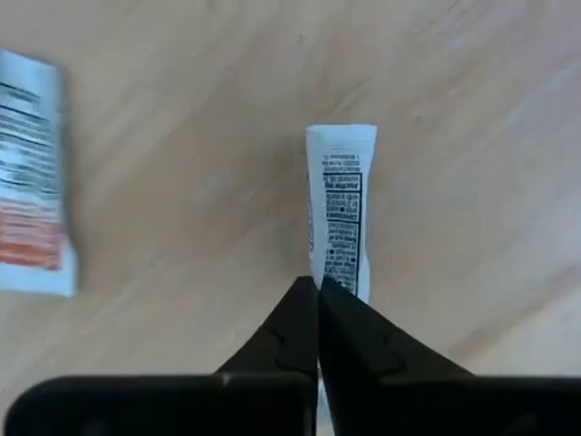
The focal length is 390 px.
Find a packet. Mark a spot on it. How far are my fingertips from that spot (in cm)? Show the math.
Where the fingertips would meet: at (313, 290), depth ~ 11.0 cm
Packet: at (13, 252), depth ~ 10.5 cm
Forward = object depth - fingertip depth = 10.5 - 11.0 = -0.5 cm
Right of the fingertips ~ -8.1 cm
Down from the fingertips ~ -1.1 cm
Distance = sqrt(forward**2 + right**2 + down**2) = sqrt((-0.5)**2 + (-8.1)**2 + (-1.1)**2) = 8.2 cm
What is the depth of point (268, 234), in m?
0.111
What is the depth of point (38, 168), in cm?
9.8
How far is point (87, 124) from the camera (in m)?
0.096
